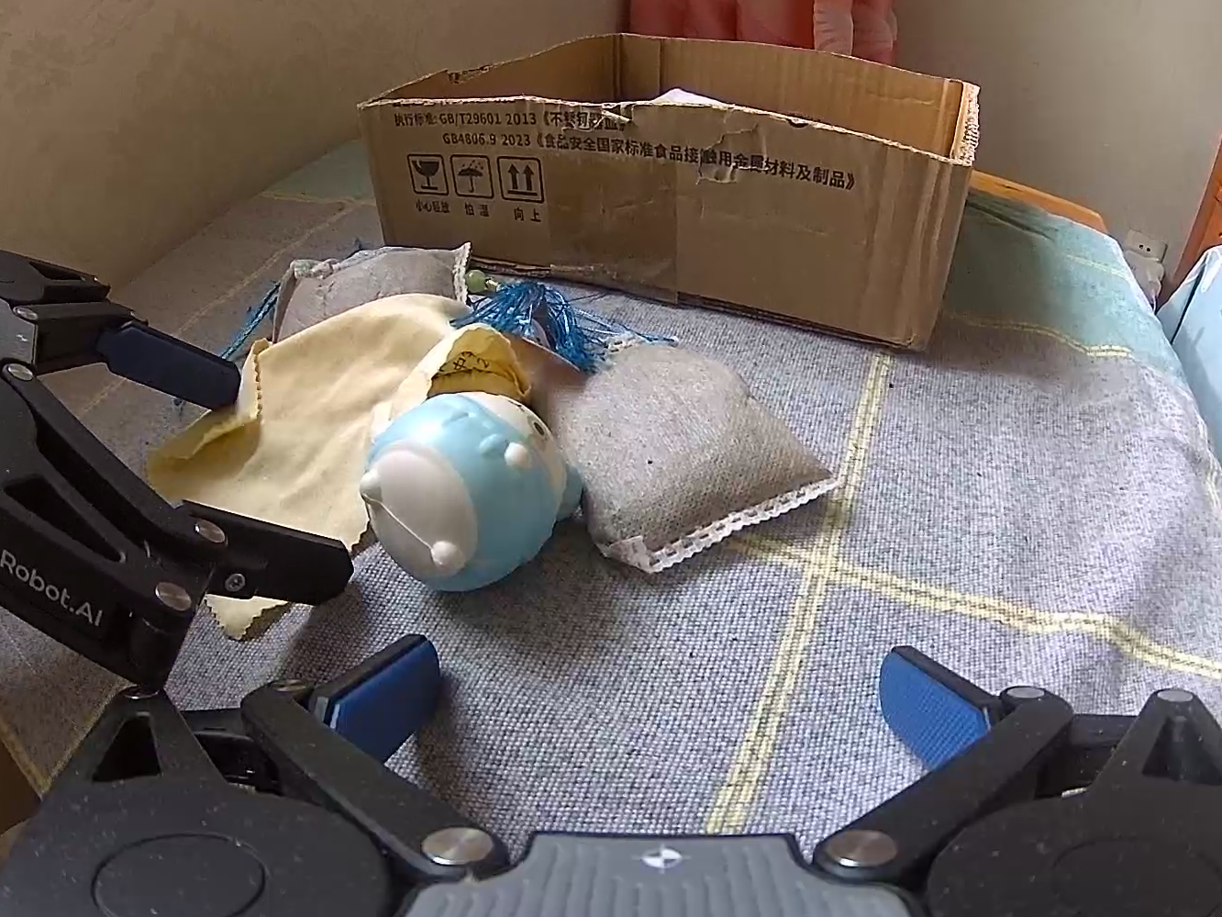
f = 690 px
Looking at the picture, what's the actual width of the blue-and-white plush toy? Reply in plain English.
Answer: The estimated width of the blue-and-white plush toy is 1.8 in.
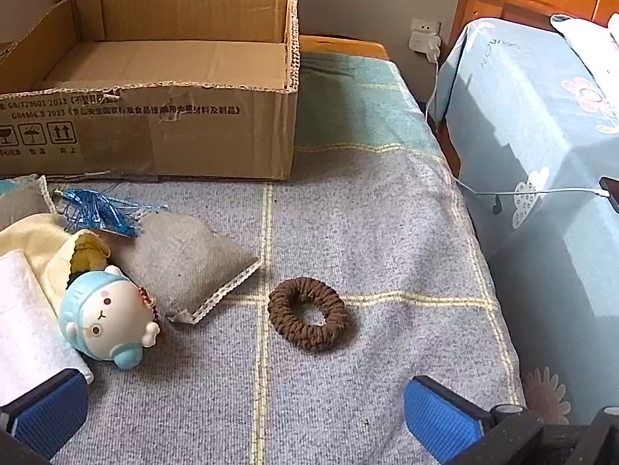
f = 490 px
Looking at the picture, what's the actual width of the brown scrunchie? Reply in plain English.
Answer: The estimated width of the brown scrunchie is 1.8 in.
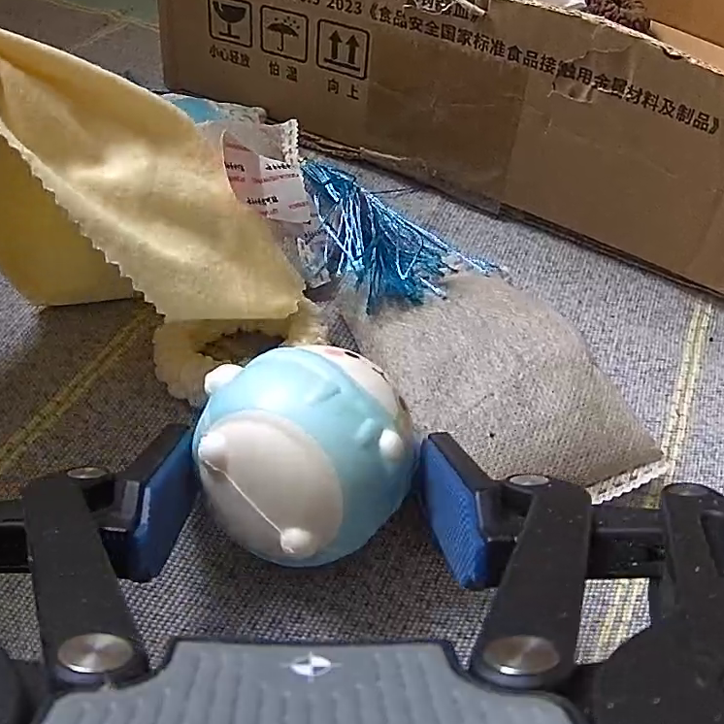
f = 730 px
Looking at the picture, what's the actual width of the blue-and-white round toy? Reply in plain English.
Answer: The estimated width of the blue-and-white round toy is 1.6 in.
